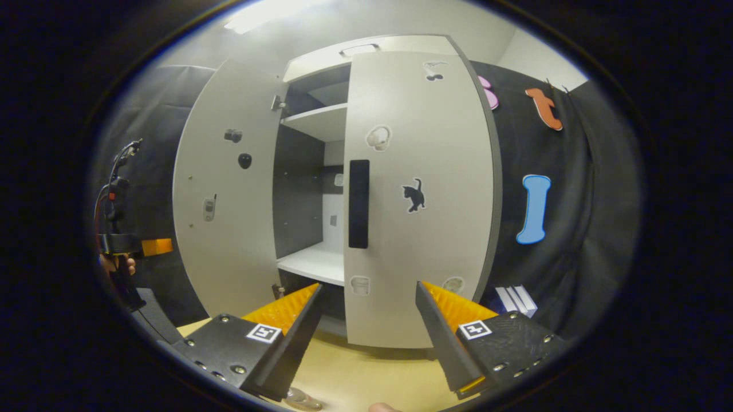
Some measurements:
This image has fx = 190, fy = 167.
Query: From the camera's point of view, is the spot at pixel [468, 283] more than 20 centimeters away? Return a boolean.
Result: True
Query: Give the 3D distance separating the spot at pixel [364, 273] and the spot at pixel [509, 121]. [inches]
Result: It comes to 30.8 inches.
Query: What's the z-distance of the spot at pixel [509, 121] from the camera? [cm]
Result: It's about 47.9 centimeters away.
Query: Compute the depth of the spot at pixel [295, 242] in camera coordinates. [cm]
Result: It's 52.9 centimeters away.
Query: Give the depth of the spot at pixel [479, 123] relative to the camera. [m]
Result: Close to 0.250 meters.
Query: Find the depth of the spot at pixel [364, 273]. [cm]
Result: That's 33.5 centimeters.
